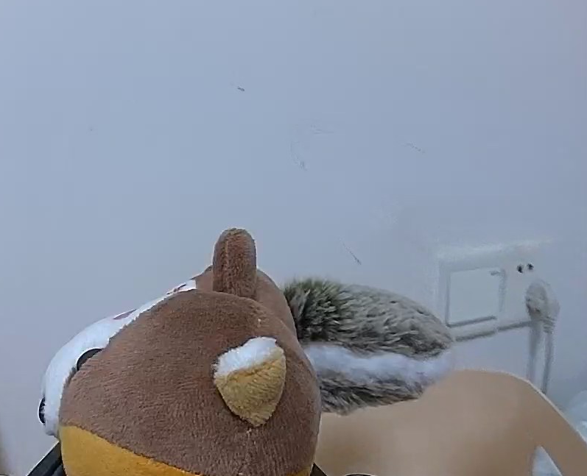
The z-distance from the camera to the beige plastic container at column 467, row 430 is 39.6 cm.
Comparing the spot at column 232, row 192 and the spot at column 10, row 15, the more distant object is the spot at column 232, row 192.
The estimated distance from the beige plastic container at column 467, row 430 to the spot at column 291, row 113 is 27.8 cm.
